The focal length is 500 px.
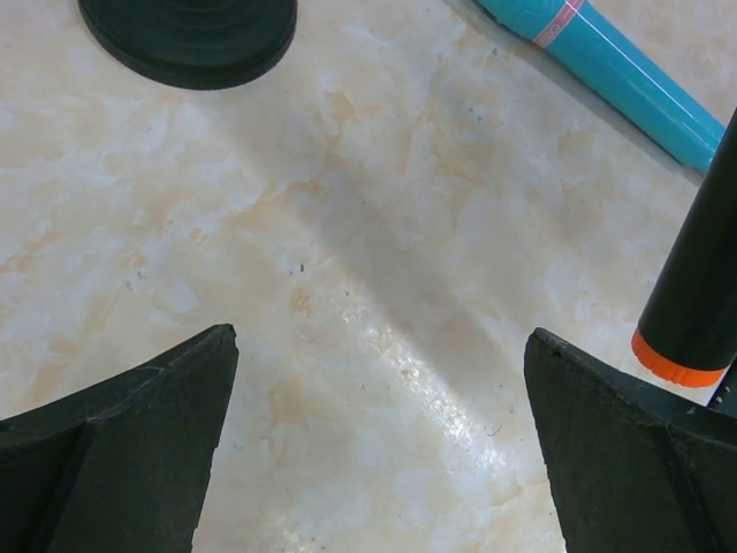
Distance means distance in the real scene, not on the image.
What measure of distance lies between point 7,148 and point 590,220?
1.026 ft

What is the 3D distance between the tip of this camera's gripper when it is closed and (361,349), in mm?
98

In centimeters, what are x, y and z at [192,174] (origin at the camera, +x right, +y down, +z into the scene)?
(-8.6, -5.0, 24.4)

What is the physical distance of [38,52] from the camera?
23.8 cm

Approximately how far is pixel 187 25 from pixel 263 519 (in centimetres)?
23.5

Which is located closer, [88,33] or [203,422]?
[203,422]

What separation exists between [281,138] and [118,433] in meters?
0.20

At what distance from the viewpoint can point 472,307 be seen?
0.27m

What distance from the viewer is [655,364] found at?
7.05 inches

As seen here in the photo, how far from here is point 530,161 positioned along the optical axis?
305mm

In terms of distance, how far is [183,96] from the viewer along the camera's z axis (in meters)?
0.25

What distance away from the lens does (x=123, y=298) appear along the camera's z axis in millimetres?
221

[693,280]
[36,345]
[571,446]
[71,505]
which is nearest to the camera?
[71,505]

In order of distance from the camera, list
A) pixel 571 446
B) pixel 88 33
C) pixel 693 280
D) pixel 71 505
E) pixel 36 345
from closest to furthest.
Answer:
1. pixel 71 505
2. pixel 571 446
3. pixel 693 280
4. pixel 36 345
5. pixel 88 33

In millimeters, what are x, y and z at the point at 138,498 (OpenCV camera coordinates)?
(-42, 41, 92)

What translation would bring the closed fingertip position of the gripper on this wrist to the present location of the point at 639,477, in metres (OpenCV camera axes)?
(0.043, 0.014, -0.067)

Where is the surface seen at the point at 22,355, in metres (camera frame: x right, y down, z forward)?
(-0.142, 0.032, 0.205)

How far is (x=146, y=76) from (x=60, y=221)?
84 millimetres

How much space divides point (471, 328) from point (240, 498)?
13.9 centimetres

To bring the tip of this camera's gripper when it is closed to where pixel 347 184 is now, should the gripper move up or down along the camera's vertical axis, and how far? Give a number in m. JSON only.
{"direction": "up", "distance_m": 0.068}

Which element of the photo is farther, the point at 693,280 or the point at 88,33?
the point at 88,33

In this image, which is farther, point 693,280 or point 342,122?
point 342,122

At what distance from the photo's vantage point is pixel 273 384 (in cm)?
23.0

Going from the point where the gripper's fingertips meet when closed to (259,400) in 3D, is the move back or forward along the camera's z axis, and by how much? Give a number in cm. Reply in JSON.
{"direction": "forward", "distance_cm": 7.7}

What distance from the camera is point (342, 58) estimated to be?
0.29m

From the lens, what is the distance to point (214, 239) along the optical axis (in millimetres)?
239

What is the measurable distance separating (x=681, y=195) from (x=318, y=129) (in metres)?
0.25
